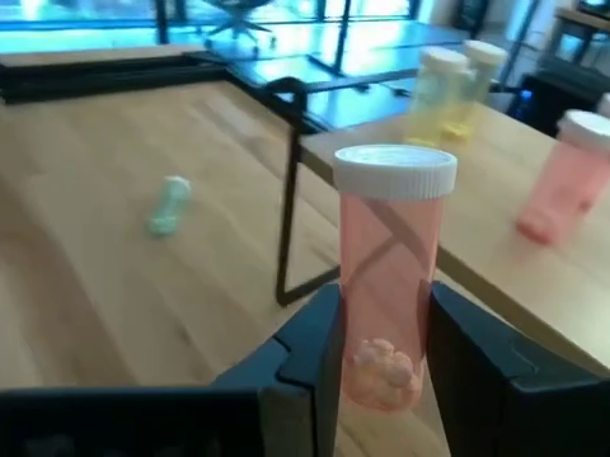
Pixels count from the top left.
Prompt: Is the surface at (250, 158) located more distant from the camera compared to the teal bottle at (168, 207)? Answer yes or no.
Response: yes

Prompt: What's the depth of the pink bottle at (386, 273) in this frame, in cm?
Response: 8.5 cm

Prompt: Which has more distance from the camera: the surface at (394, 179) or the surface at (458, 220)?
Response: the surface at (458, 220)

